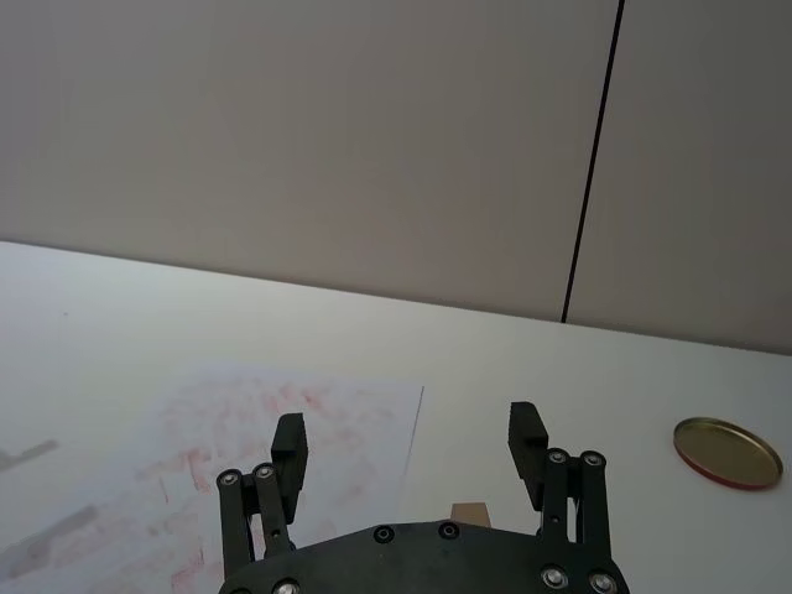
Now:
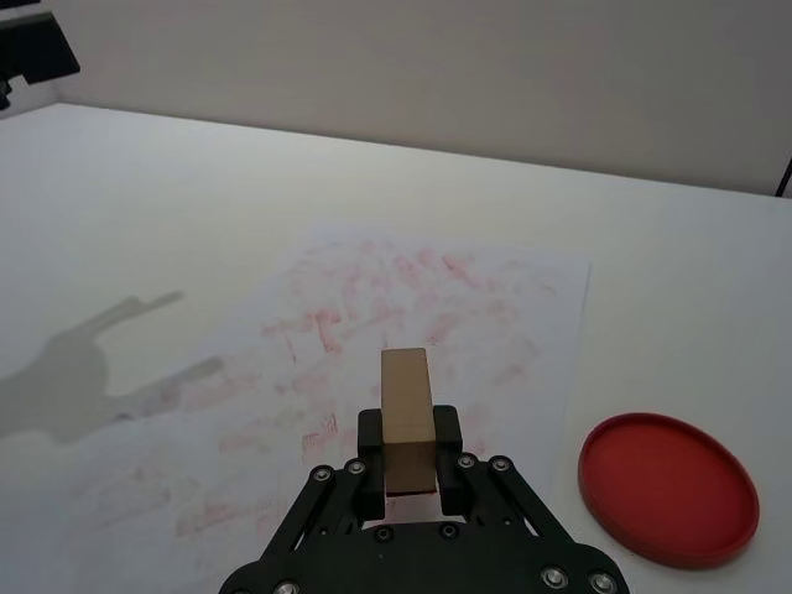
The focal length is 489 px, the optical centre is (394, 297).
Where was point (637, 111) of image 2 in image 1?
[456, 260]
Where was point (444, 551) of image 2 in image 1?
on the gripper
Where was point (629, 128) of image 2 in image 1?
[452, 271]
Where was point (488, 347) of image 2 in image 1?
[336, 472]
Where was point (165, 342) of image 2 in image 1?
[36, 496]
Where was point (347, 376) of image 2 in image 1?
[214, 512]
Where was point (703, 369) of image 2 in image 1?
[497, 474]
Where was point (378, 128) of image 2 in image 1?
[250, 265]
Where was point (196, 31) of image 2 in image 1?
[76, 177]
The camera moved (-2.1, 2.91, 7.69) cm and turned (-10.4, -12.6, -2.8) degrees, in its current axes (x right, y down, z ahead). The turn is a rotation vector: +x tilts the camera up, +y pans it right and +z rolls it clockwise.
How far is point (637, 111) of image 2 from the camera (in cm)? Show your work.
Match in image 1: (456, 260)
Lens distortion: small
Without the rotation = (456, 260) rotated by (10.4, 12.6, 2.8) degrees = (579, 170)
Shift in y = 170 - 111 = 59 px
Pixels from centre = 170 - 297 = -127 px
Depth = (focal length · move down - pixels from centre · move ahead) / shift = (489 · 2.91 - (-127) · 7.69) / 59 = (1422.99 - (-976.63)) / 59 = 2399.62 / 59 = 40.7 cm
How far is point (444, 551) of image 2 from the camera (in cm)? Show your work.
Match in image 1: it moves with the camera, so can't triangulate
Estimated depth ≈ 10.4 cm
